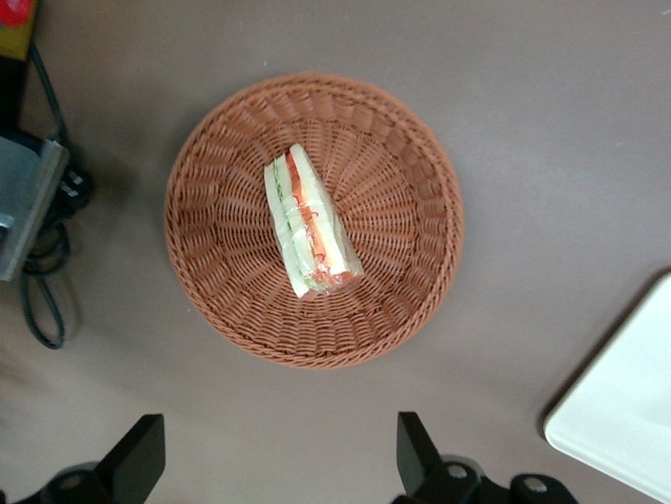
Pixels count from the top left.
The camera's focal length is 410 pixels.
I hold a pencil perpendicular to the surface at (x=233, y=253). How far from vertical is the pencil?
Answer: roughly 4°
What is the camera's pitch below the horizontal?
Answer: roughly 75°
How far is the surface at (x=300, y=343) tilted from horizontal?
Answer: roughly 58°
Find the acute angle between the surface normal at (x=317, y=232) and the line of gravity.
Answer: roughly 42°
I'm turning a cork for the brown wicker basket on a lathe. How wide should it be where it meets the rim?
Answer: roughly 27 cm
